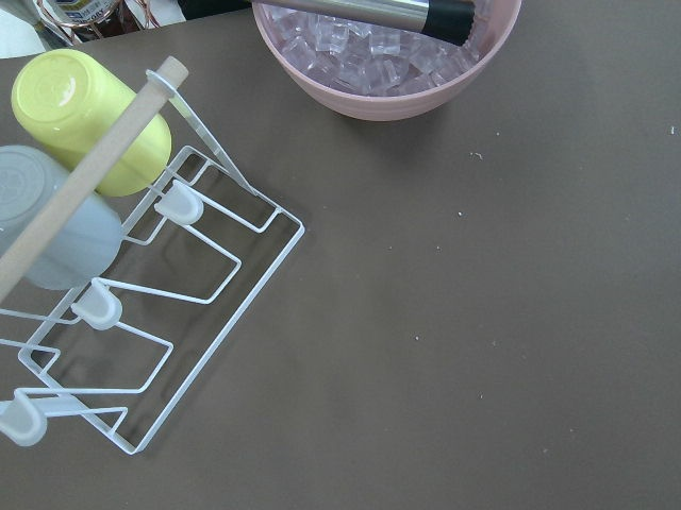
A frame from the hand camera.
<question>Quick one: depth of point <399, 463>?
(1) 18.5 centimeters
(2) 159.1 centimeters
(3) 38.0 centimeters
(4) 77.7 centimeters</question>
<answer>3</answer>
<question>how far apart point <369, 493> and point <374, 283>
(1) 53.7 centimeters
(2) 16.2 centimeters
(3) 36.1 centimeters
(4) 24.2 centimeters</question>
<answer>2</answer>
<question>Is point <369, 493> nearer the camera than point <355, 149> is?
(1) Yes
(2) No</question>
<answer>1</answer>
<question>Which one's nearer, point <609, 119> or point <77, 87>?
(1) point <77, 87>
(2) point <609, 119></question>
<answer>1</answer>
